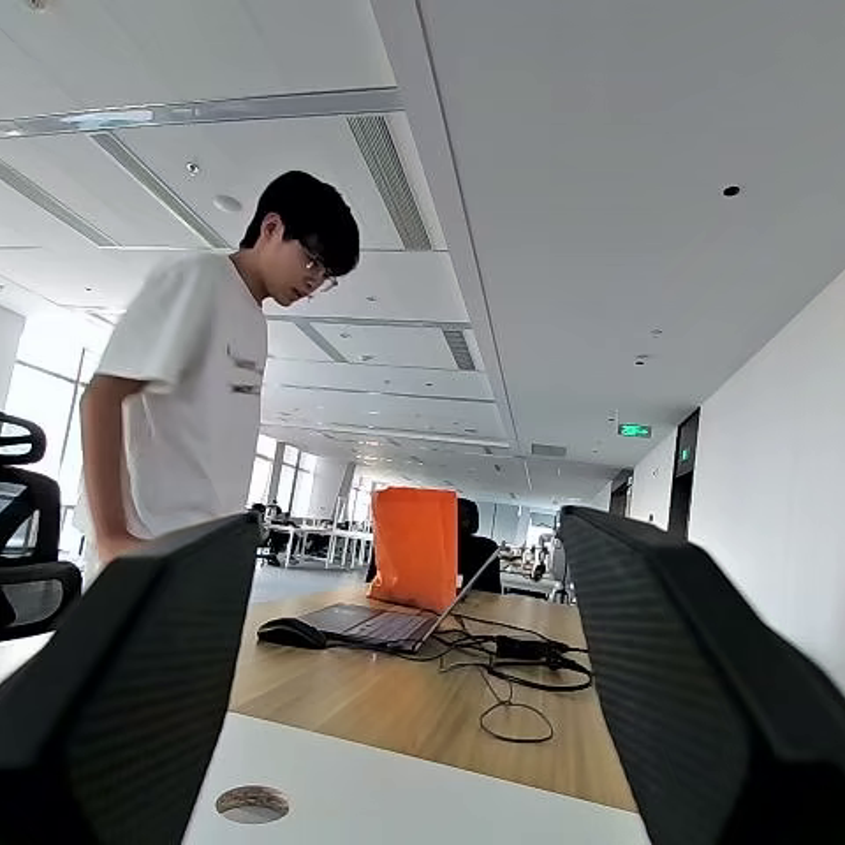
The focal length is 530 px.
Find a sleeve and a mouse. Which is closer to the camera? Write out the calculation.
Sleeve: pixel (161, 333), depth ≈ 93.0 cm
Mouse: pixel (282, 632), depth ≈ 73.1 cm
Compare the depths: 73.1 < 93.0
Answer: mouse
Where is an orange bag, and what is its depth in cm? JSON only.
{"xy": [407, 571], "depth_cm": 114.0}
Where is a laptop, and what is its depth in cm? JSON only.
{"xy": [356, 624], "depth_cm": 85.4}
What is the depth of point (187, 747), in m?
0.072
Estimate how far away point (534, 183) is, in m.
1.843
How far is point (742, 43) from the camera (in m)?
1.294
